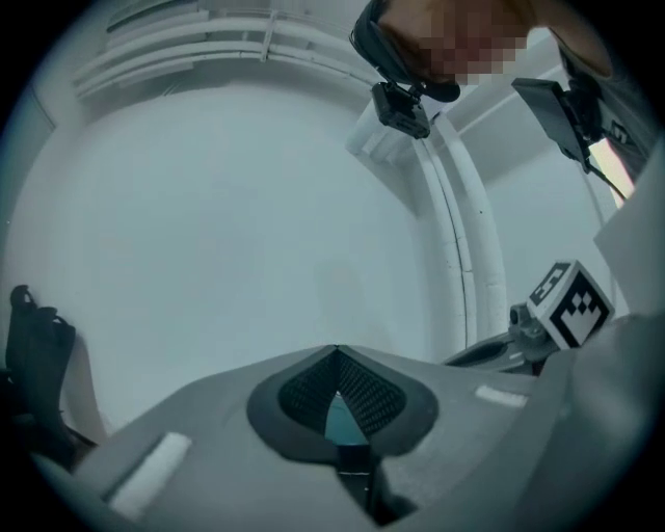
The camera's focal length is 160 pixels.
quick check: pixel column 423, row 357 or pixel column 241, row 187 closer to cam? pixel column 241, row 187
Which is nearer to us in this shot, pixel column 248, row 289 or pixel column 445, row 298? pixel column 248, row 289
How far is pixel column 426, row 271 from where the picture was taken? about 98 cm
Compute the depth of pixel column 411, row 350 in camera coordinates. about 84 cm
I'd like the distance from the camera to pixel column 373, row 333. about 75 cm
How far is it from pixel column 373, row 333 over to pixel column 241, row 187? about 95 cm
